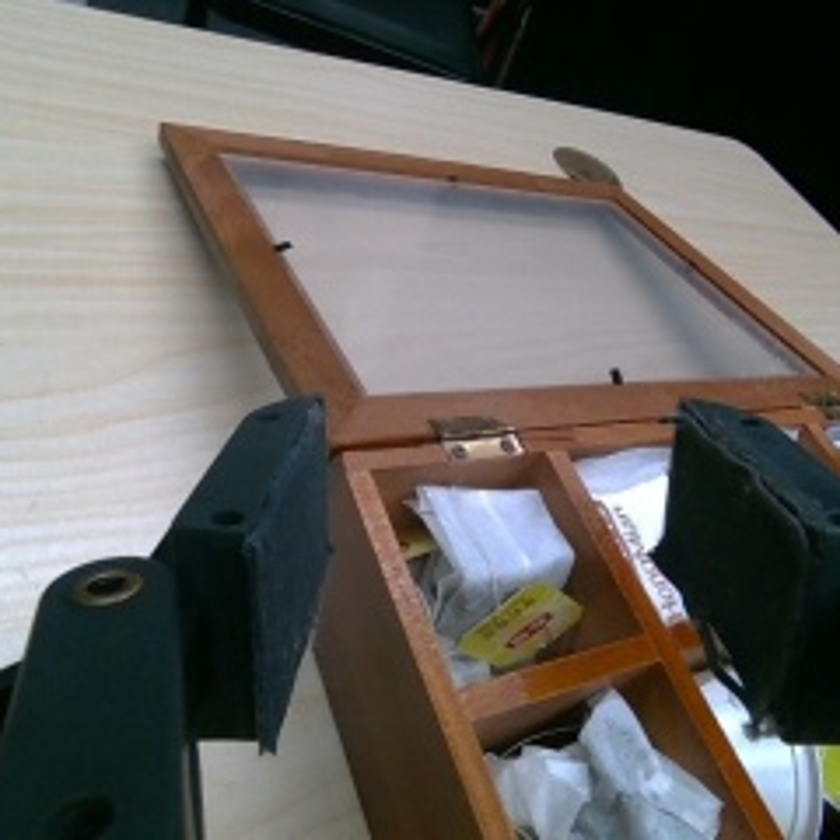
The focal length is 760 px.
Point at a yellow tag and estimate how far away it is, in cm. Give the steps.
Position in the image: (537, 614)
Endpoints: (481, 659), (561, 596)
Size in pixels = sqrt((561 - 481)^2 + (659 - 596)^2) = 102 px
Actual size ≈ 2.5 cm
Distance from the camera = focal length * actual size / size in pixels = 760 * 2.5 / 102 = 18.6 cm
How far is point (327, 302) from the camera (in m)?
0.269
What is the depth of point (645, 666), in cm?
18.0
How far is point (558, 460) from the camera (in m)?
0.212
